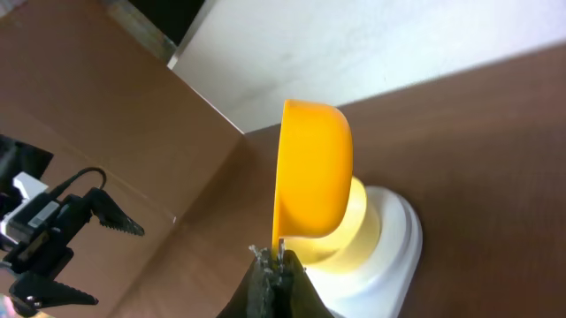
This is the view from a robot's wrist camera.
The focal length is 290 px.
Prompt: up/down in my cam frame to face the yellow plastic scoop at (315, 140)
1. down
2. up
Response: 2. up

Prompt: so is the yellow plastic scoop at (315, 140) left of the tool tip or what
1. No
2. Yes
Response: 1. No

Prompt: How far to go forward till I'm level with the yellow plastic scoop at (315, 140)?
1. 1.1 inches
2. 1.8 inches
Response: 1. 1.1 inches

